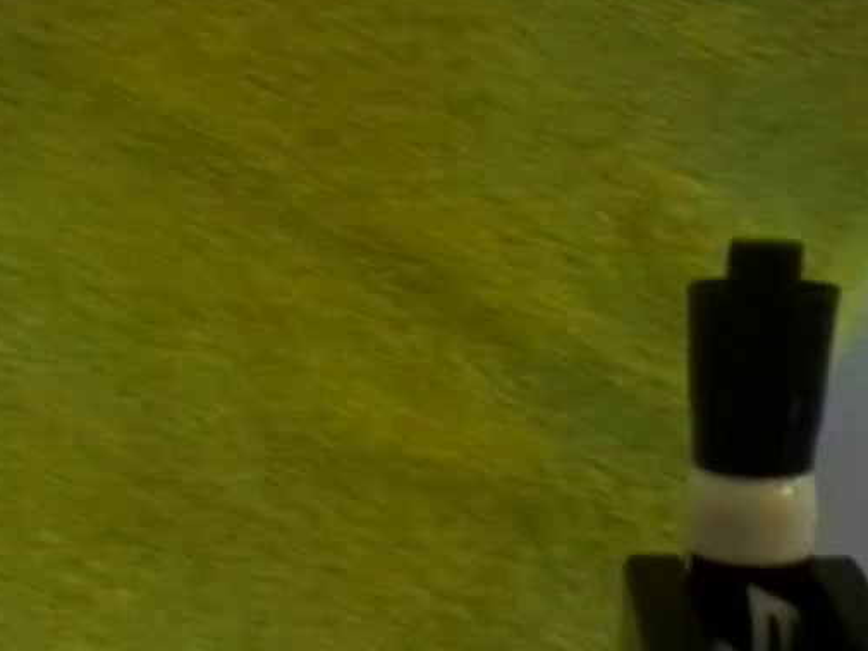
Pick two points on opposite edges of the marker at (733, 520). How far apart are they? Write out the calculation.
Physical size: about 1.6 cm
Endpoints: (688, 517), (813, 527)
Apparent size = sqrt((813 - 688)^2 + (527 - 517)^2) = 125 px
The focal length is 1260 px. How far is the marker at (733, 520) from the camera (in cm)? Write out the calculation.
Depth = focal length * physical size / apparent size = 1260 * 1.6 / 125 = 16.1 cm
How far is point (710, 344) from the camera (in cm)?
15.8
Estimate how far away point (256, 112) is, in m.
0.22
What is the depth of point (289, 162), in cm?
21.6
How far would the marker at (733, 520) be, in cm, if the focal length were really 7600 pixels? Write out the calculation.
Depth = focal length * physical size / apparent size = 7600 * 1.6 / 125 = 97.3 cm
